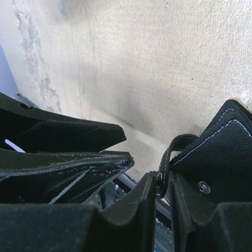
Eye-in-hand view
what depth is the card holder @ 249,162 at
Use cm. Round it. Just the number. 10
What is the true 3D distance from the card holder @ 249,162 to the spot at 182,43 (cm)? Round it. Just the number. 8
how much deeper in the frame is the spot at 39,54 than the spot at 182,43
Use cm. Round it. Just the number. 22
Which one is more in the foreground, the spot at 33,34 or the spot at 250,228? spot at 250,228
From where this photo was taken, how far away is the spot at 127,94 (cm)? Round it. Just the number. 21
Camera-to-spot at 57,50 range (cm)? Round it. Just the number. 30
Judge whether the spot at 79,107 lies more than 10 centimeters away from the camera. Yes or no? Yes
